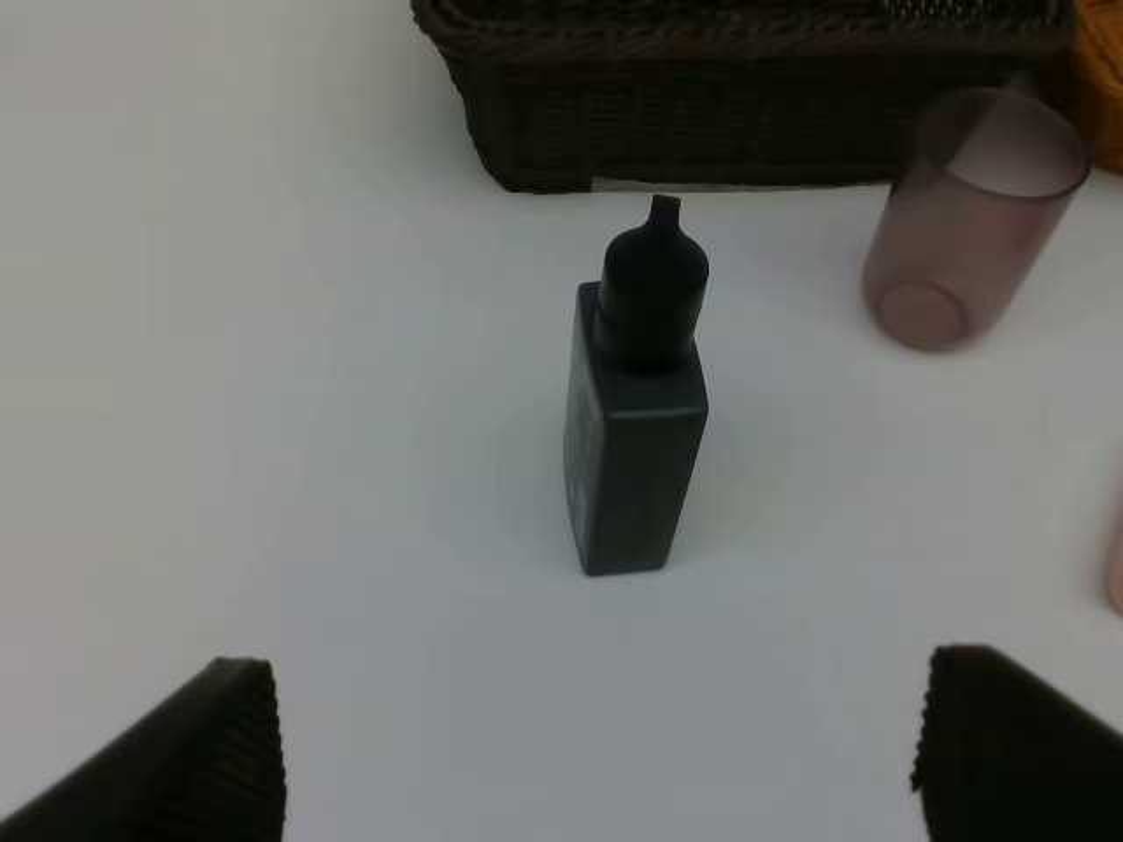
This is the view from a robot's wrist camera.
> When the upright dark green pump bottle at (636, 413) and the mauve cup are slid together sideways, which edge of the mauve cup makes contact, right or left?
Left.
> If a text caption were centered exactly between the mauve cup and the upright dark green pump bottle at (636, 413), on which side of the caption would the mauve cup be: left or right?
Right.
